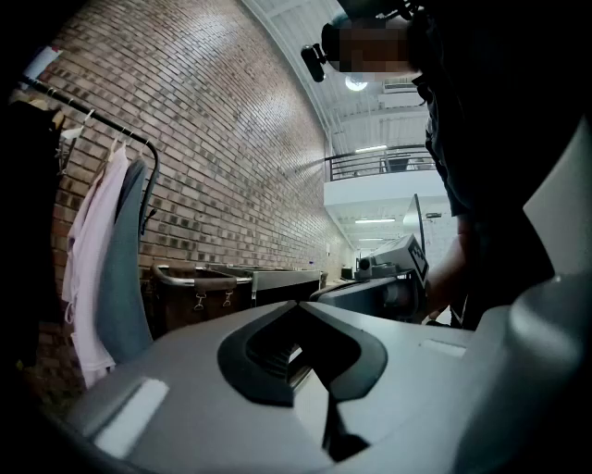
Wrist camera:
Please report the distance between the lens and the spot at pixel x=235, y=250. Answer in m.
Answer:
1.004m
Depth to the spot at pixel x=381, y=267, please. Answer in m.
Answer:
0.181m
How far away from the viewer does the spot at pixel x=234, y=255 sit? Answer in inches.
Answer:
39.1in
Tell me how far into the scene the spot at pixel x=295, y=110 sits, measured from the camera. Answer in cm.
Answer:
204.8cm
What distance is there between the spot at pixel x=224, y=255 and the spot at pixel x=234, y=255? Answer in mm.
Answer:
93mm
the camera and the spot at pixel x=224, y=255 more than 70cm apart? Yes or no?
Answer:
yes
